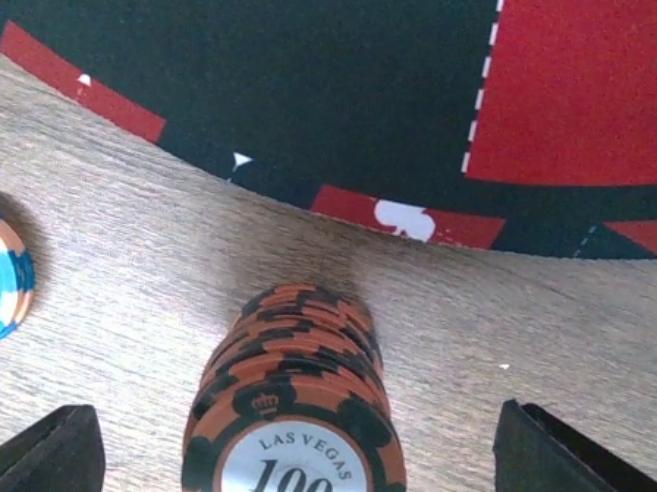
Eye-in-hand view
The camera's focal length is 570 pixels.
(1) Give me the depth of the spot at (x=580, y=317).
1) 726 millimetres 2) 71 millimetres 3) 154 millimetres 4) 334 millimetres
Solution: 3)
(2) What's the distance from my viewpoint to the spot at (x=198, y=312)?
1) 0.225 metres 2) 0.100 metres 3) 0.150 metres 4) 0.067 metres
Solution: 3)
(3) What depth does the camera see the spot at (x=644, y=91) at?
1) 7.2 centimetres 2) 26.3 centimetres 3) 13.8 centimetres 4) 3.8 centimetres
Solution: 3)
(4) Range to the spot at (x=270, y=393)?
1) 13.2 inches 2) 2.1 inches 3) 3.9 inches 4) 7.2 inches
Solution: 3)
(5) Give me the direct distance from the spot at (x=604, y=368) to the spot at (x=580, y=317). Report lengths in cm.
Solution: 1.7 centimetres
